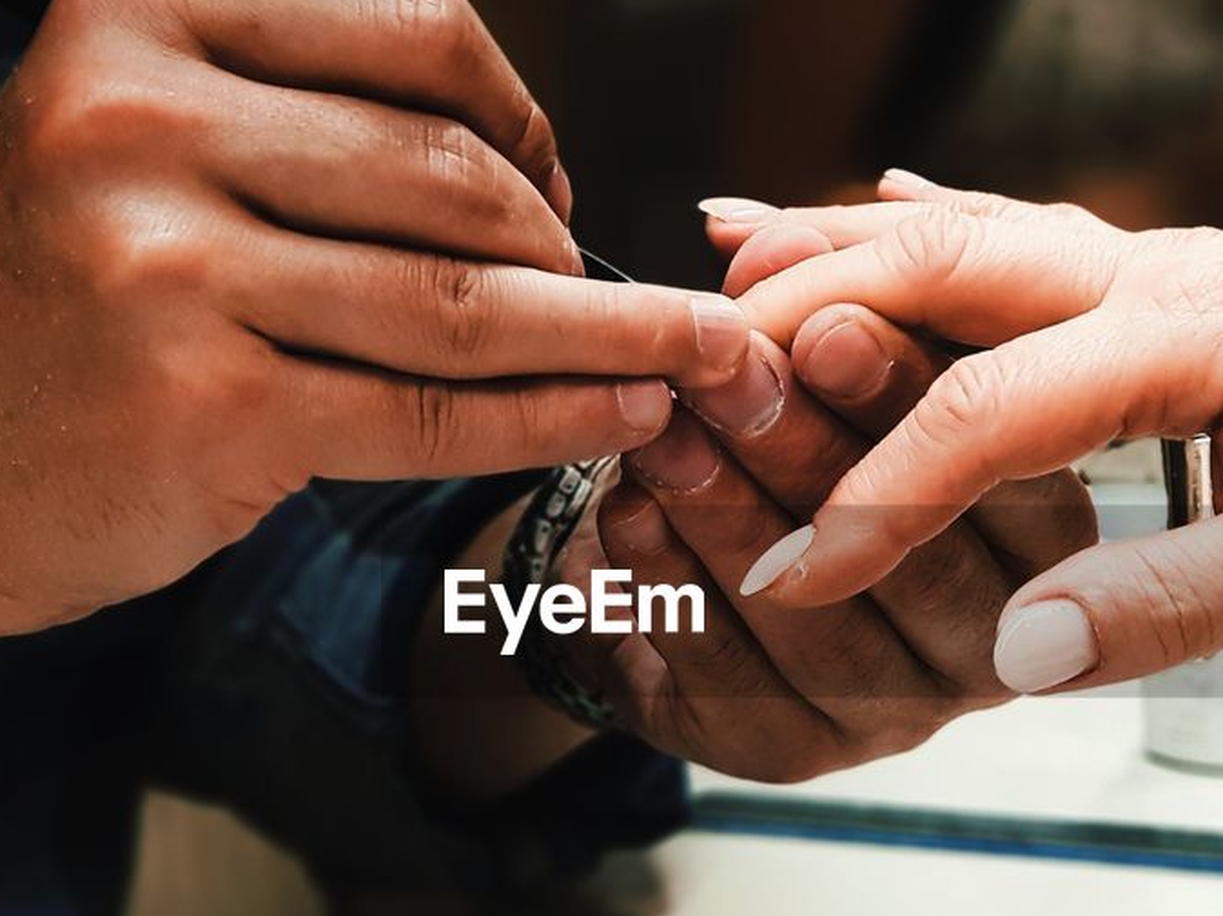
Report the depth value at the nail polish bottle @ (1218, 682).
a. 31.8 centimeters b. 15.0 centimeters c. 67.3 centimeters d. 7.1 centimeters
c
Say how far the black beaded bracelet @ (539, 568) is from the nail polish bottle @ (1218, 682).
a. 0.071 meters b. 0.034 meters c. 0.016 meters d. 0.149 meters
d
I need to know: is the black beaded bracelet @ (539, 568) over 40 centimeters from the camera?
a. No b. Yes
b
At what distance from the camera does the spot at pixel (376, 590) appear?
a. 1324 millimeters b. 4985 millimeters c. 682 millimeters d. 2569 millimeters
c
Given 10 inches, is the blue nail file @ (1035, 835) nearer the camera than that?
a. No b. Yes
a
